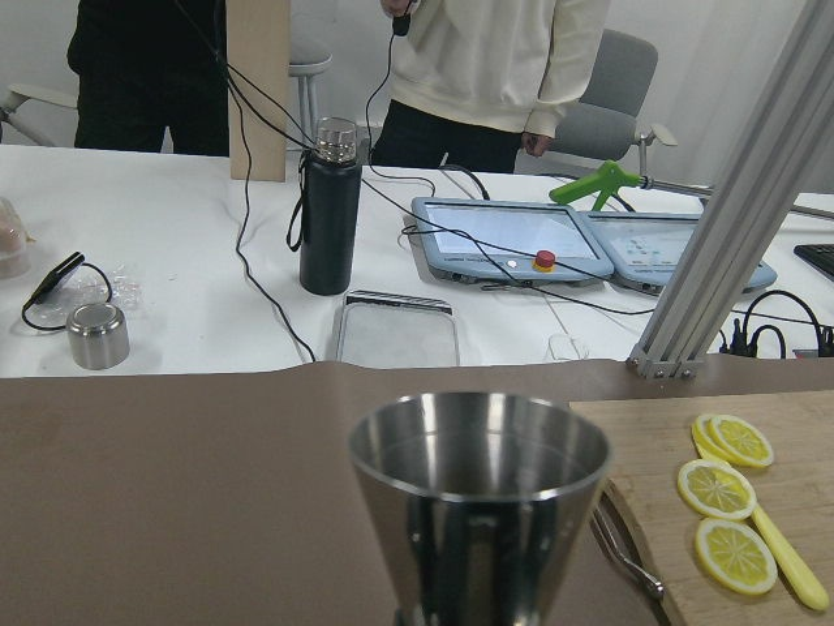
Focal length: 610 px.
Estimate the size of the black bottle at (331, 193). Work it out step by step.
Actual span ≈ 23.1 cm
Edges: (326, 294), (335, 117)
Span in pixels = sqrt((335 - 326)^2 + (294 - 117)^2) = 177 px
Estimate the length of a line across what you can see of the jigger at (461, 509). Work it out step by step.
Actual span ≈ 8.0 cm
Edges: (369, 509), (590, 509)
Span in pixels = 590 - 369 = 221 px
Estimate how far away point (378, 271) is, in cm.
88.9
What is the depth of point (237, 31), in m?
0.904
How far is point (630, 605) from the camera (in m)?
0.422
